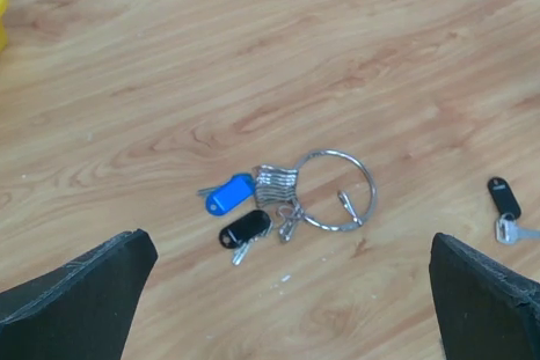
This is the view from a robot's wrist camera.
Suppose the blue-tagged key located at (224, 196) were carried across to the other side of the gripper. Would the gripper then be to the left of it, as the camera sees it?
Yes
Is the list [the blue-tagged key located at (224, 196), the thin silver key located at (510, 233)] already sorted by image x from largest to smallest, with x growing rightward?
No
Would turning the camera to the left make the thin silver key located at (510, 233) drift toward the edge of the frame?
Yes
